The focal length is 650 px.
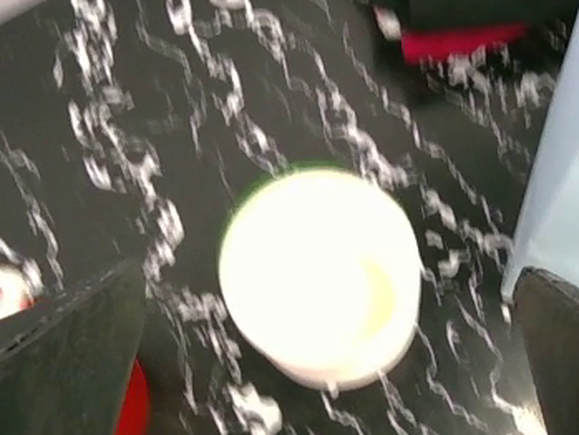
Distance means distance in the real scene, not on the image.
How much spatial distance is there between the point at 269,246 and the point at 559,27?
0.327 m

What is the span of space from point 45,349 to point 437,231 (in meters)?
0.368

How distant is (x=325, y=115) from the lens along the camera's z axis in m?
0.490

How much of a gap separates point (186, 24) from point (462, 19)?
9.07 inches

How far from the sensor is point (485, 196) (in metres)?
0.446

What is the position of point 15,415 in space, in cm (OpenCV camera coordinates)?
(-3.8, 2.8, 9.4)

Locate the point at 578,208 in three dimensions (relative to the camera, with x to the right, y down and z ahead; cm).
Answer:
(12.3, -0.4, 26.6)

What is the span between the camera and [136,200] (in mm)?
491

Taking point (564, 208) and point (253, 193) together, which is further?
point (253, 193)

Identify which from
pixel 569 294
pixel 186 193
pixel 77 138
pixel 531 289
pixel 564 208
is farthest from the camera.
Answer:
pixel 77 138

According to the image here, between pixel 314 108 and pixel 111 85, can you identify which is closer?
pixel 314 108

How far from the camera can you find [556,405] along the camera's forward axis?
12.2 centimetres

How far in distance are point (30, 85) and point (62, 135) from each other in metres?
0.061

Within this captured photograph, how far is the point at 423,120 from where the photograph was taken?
0.475 meters

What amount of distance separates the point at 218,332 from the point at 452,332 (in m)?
0.156

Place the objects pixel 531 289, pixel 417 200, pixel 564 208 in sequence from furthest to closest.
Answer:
pixel 417 200
pixel 564 208
pixel 531 289

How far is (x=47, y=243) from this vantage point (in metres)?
0.490

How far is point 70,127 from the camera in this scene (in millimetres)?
525

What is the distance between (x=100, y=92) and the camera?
1.747 feet

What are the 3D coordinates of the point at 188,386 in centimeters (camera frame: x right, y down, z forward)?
(-6.6, 11.1, 43.5)

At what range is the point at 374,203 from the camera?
294mm

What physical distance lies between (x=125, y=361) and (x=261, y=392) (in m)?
0.297
